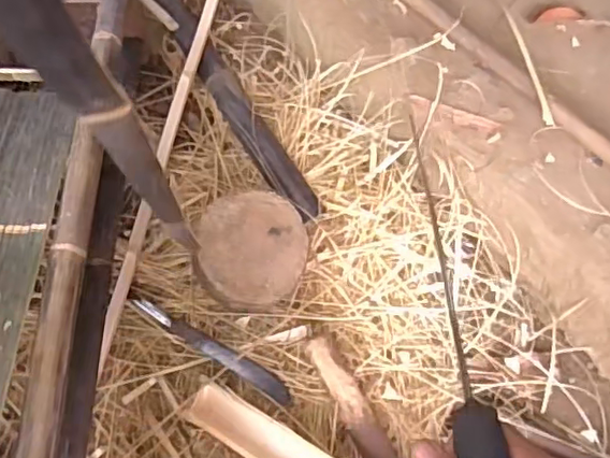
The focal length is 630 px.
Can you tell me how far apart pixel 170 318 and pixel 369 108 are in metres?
0.707

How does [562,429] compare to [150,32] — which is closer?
[562,429]

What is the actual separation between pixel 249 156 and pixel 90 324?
59.5 centimetres

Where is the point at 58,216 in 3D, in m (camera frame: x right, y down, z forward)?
(-0.455, -0.023, 1.125)

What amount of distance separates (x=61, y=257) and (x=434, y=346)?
82.1 centimetres

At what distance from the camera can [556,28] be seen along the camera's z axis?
1.615 meters

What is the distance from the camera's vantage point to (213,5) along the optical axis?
164.1 cm

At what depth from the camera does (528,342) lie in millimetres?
1437

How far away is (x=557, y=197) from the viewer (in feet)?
4.541

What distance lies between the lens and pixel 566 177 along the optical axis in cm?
145.4

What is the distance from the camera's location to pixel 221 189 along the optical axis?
1559 millimetres

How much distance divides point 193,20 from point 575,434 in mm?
1337

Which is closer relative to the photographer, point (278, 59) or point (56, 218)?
point (56, 218)

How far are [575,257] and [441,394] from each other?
0.400m

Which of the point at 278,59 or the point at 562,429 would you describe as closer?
the point at 562,429

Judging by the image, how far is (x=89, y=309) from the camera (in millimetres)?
1242

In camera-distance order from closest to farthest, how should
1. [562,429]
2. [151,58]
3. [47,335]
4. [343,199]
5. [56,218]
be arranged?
[47,335] < [56,218] < [562,429] < [343,199] < [151,58]

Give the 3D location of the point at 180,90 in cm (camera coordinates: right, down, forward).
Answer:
(-31.7, -35.1, 155.9)

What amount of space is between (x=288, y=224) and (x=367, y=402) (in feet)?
1.367

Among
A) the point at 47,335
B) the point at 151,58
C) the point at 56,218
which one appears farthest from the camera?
the point at 151,58

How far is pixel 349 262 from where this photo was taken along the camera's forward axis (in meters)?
1.491

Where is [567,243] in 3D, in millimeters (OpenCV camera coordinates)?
(546, 27, 1375)

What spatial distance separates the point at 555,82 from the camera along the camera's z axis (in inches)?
60.34
